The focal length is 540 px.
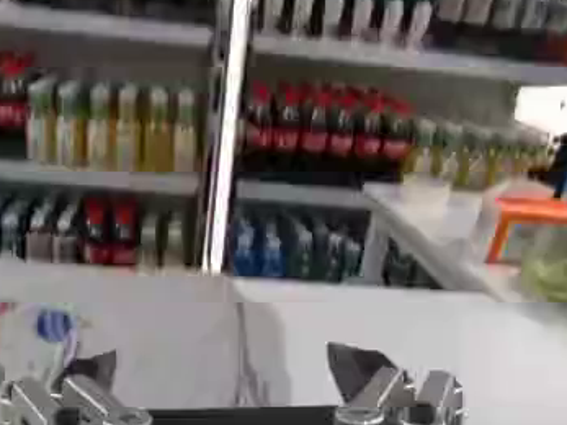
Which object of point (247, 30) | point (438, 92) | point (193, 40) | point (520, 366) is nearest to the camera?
point (520, 366)

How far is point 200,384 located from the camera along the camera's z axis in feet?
1.418

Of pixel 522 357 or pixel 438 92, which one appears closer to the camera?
pixel 522 357

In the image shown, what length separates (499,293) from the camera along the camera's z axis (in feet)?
2.468

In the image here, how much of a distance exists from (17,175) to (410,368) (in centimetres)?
108.8

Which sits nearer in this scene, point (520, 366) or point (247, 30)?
point (520, 366)

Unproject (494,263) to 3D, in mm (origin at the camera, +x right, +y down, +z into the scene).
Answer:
(317, 80, 867)

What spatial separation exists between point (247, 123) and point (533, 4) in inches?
29.75

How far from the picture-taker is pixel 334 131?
1407 millimetres

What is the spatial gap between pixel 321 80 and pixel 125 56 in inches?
23.15

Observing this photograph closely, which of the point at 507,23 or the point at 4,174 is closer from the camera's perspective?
the point at 4,174

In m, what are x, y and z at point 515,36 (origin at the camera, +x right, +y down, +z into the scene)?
(0.574, -0.437, 1.465)

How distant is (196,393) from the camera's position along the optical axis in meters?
0.421

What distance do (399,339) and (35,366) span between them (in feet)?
1.177

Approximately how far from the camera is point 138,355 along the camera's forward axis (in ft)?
1.506

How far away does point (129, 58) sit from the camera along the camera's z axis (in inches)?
62.71

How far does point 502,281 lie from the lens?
0.796 m

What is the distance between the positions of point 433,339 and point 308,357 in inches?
6.11

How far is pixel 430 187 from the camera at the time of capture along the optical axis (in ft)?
3.847

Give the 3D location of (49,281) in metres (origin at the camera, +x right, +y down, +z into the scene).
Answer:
(-0.256, 0.075, 0.561)

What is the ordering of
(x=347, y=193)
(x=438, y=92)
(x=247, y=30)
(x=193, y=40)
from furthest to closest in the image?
(x=438, y=92)
(x=347, y=193)
(x=193, y=40)
(x=247, y=30)

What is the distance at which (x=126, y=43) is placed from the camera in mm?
1579

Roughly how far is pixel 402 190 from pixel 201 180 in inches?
18.43
